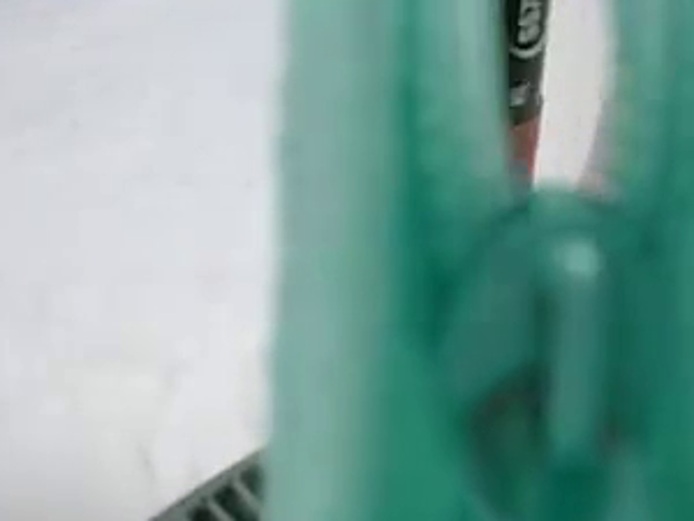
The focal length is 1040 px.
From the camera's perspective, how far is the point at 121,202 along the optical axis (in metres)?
0.344

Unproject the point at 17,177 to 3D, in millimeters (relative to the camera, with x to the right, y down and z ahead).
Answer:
(-110, -28, 352)

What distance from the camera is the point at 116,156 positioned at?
14.20 inches

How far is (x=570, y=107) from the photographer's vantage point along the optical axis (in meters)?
0.386

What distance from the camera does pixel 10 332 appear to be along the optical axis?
1.001 feet

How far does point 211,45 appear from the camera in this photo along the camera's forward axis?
16.07 inches

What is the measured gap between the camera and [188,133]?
37.0cm

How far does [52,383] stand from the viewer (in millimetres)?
293

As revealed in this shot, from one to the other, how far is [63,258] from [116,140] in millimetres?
58

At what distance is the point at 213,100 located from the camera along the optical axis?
0.384 m

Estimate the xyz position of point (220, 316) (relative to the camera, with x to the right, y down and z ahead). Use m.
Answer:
(-0.037, 0.016, 0.311)

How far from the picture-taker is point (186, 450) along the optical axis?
0.910 ft

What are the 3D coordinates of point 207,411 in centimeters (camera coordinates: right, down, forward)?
(-3.8, 4.1, 28.6)
